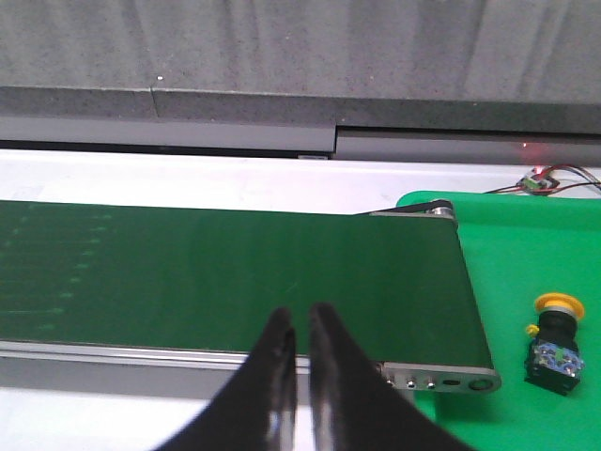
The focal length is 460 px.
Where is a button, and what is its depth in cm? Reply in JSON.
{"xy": [554, 343], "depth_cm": 36.6}
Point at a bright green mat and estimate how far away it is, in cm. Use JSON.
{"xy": [531, 255], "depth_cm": 47.4}
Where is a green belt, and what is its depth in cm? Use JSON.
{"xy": [236, 272], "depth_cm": 37.8}
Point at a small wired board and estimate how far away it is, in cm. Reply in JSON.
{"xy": [537, 179], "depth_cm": 54.7}
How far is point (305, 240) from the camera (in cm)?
40.4
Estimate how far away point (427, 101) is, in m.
0.531
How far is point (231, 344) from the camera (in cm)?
33.1
